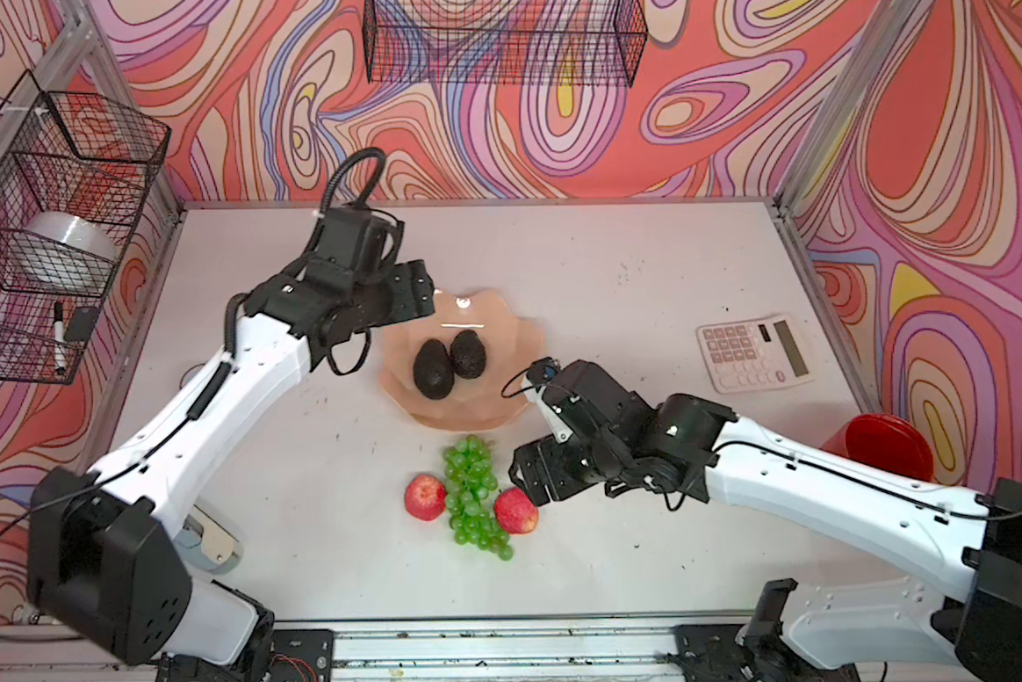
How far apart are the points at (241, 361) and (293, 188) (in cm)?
77.4
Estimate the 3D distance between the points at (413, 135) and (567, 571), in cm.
75.0
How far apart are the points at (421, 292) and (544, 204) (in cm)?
59.5
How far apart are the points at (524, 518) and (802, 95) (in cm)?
85.5
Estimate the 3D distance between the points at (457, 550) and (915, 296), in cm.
74.2
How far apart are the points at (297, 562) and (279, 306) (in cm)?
44.0
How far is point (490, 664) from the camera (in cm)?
76.2
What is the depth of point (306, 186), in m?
1.247
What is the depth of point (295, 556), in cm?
83.1
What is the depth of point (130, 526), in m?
0.407
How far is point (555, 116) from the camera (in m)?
1.142
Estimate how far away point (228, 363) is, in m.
0.499
